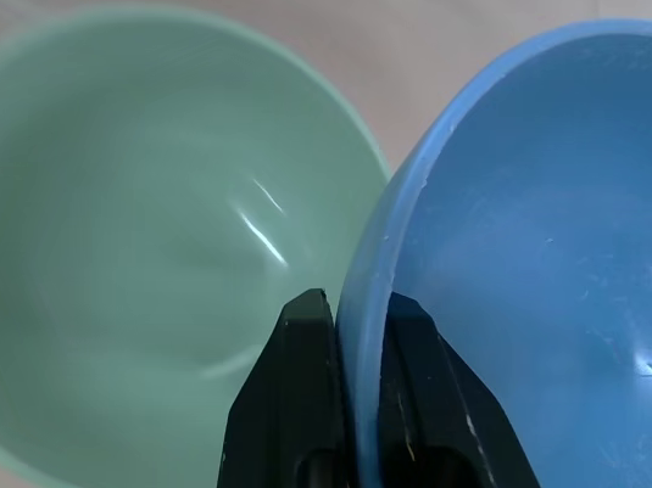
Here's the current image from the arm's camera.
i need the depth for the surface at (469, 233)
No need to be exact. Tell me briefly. Somewhere near 12 centimetres.
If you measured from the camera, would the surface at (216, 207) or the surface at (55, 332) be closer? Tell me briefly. It looks like the surface at (55, 332) is nearer.
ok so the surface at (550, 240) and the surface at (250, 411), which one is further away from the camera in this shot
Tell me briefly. The farther one is the surface at (550, 240).
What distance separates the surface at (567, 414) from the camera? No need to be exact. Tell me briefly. Maybe 13 centimetres.
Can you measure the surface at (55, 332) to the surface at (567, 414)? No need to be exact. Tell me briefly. Looks like 15 centimetres.
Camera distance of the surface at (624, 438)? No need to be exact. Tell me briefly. I'd estimate 14 centimetres.
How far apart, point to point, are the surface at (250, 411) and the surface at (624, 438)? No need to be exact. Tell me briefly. Around 12 centimetres, point to point.
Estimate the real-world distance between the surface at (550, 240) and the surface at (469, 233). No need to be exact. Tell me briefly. roughly 3 centimetres
